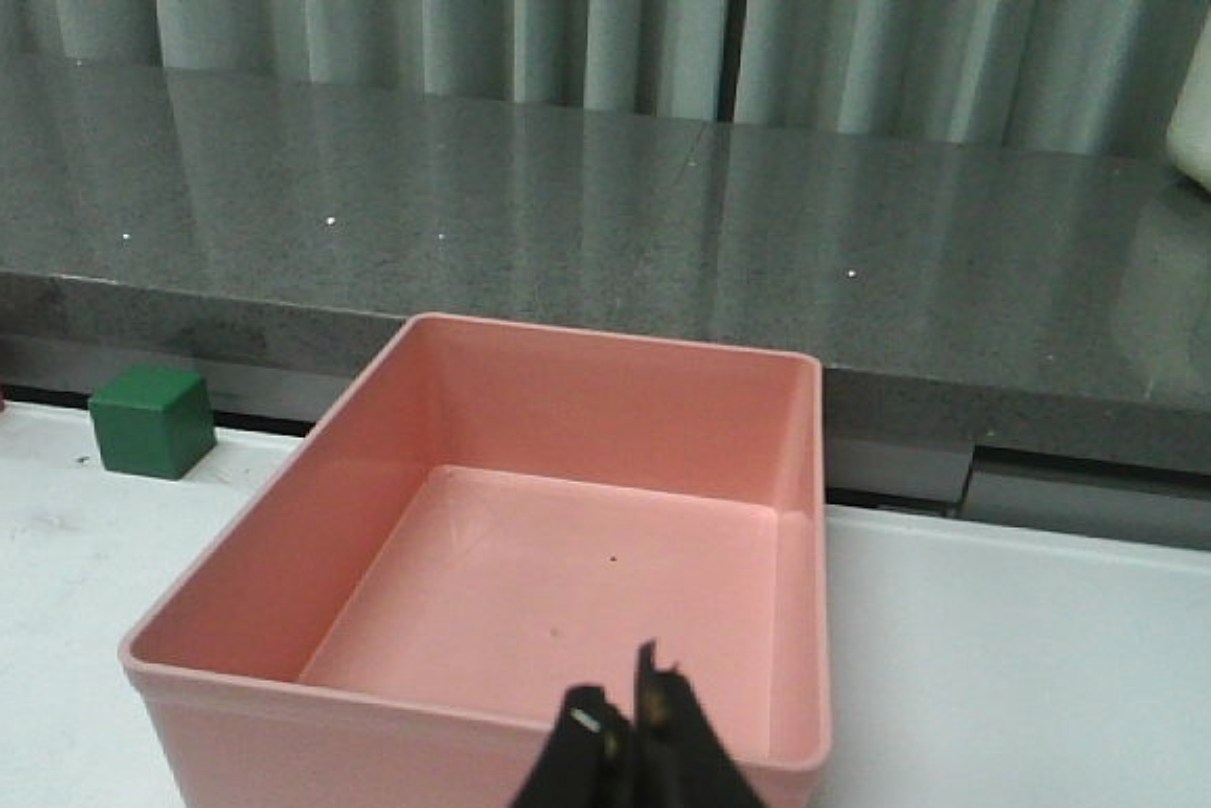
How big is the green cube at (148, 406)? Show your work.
True size ≈ 7.2 cm
Endpoints: (140, 364), (163, 475)
Size in the image = √((163 − 140)² + (475 − 364)²) = 113 px
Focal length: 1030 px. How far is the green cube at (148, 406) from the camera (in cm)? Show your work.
Distance = focal length × true size ÷ size in the image = 1030 × 7.2 ÷ 113 = 65.6 cm
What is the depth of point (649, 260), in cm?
73.6
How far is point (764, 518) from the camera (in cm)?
61.7
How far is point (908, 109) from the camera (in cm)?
112.9
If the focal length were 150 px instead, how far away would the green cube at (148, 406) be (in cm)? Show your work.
Distance = focal length × true size ÷ size in the image = 150 × 7.2 ÷ 113 = 9.6 cm
